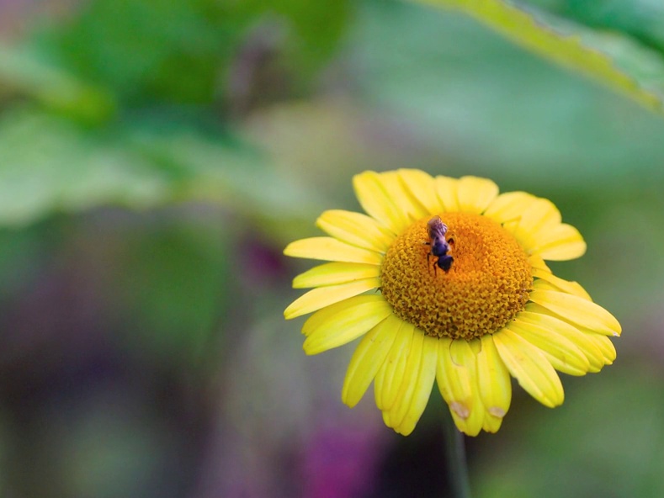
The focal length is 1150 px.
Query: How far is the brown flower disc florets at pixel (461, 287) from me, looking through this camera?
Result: 12.1 cm
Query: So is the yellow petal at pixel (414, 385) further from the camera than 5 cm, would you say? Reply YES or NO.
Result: YES
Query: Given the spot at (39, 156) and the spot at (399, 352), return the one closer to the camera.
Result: The spot at (399, 352)
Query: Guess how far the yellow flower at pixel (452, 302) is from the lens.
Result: 12.0 cm
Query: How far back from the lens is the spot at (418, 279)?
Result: 12.2 cm
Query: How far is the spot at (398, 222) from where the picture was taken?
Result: 13.1 cm
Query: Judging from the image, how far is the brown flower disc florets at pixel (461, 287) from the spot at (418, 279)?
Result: 0.5 cm
